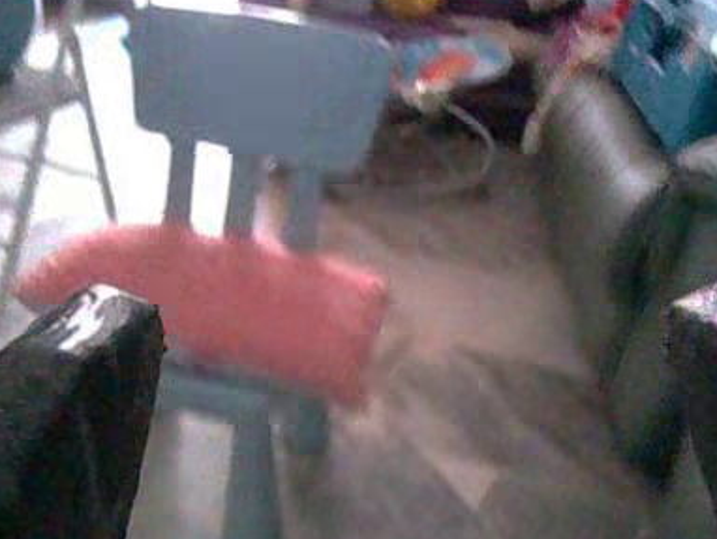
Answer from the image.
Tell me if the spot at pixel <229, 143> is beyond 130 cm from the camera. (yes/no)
no
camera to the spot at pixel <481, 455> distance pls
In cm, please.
121.8 cm
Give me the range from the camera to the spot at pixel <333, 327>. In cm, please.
89.8 cm
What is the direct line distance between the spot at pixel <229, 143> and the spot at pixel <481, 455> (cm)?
62.5 cm
